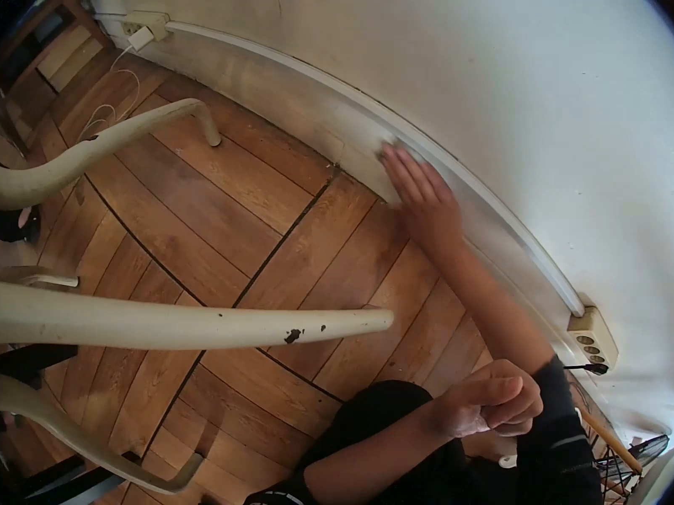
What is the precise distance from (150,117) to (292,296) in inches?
12.20

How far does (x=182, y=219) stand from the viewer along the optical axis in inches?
14.85

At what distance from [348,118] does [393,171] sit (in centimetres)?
9.5

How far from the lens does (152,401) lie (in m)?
0.310

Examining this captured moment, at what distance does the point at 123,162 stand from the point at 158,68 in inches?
11.26

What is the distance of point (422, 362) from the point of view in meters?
0.391

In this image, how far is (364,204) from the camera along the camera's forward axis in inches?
16.82

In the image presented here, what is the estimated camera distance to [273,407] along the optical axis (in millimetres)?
346

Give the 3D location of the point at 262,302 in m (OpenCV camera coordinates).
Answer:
(-0.112, 0.075, 0.376)

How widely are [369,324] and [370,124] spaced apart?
0.247 metres

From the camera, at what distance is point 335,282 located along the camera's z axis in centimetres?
39.9

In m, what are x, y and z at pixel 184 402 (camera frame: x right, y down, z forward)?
(-0.254, 0.246, 0.321)

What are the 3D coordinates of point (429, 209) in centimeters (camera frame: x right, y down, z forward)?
(12.0, -5.6, 32.0)

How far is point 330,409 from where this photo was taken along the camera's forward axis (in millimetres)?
360

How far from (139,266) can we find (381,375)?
44.3 centimetres

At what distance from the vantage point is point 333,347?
37.9 centimetres

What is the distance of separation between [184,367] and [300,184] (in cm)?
36.0

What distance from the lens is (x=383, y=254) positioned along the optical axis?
1.375 ft
